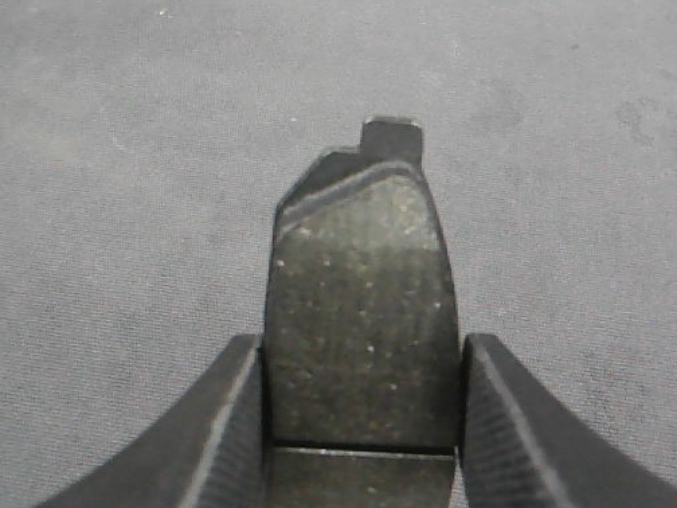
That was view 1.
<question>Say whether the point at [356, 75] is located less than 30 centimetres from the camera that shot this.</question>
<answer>no</answer>
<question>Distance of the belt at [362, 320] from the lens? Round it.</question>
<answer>12 centimetres</answer>
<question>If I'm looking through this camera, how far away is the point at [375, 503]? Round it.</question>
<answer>11 centimetres</answer>
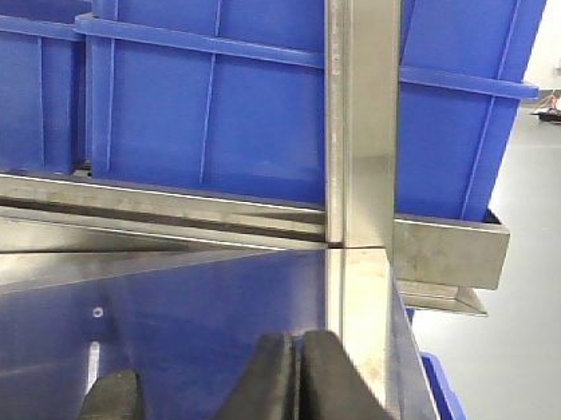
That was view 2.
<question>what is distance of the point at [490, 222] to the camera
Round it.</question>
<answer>75 centimetres</answer>
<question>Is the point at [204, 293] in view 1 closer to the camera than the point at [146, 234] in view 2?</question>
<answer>yes</answer>
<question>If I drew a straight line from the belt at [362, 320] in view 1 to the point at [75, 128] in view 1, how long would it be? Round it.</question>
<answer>44 centimetres</answer>
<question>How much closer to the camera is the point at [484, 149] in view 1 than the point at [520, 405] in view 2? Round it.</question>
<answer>138 centimetres</answer>
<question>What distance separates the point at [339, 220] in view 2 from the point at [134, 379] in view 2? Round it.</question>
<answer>29 centimetres</answer>
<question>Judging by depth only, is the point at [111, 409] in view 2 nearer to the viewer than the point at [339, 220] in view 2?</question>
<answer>yes</answer>
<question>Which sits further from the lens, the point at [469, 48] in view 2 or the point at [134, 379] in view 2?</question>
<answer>the point at [469, 48] in view 2</answer>
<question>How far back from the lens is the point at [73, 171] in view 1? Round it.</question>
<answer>48 centimetres</answer>
